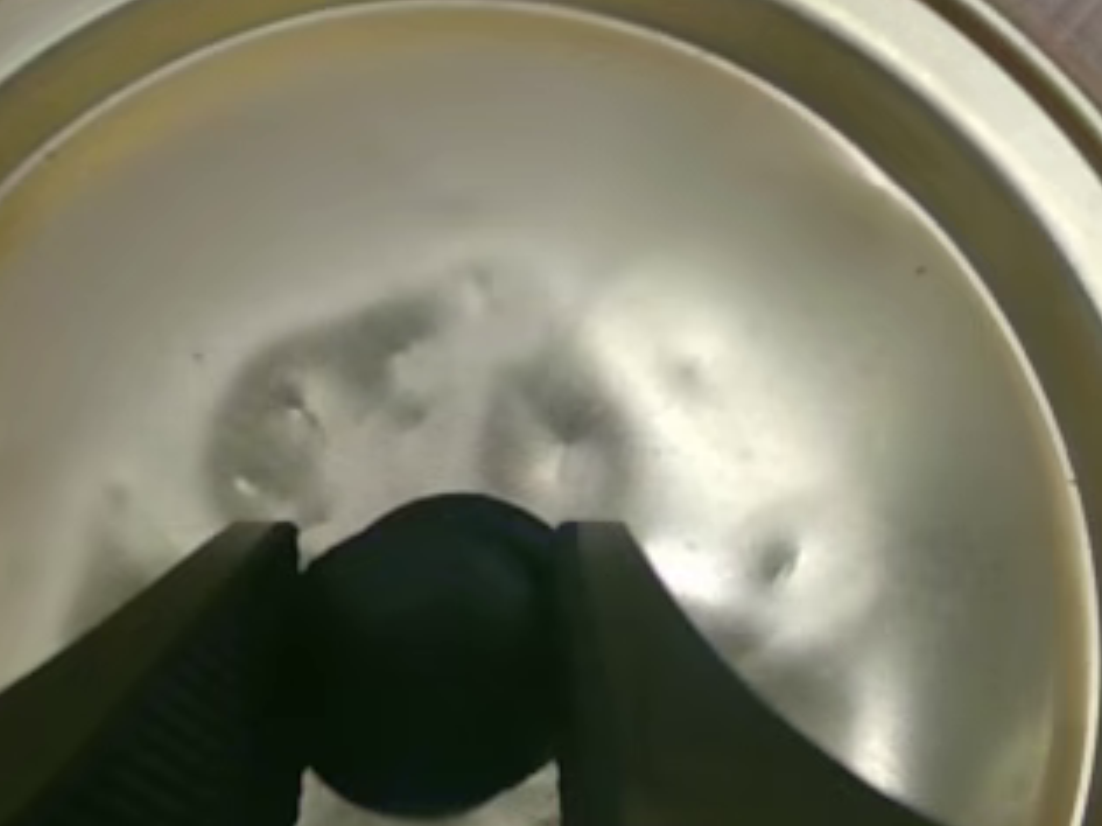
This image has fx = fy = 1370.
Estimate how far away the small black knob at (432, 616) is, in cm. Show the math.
Physical span ~ 2.7 cm
Edge pixels: (432, 498), (432, 817)
Span in the image = 817 - 498 = 319 px
Depth = focal length * physical span / span in the image = 1370 * 2.7 / 319 = 11.6 cm
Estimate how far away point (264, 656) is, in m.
0.112
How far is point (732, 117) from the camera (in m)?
0.149
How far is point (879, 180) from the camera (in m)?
0.148
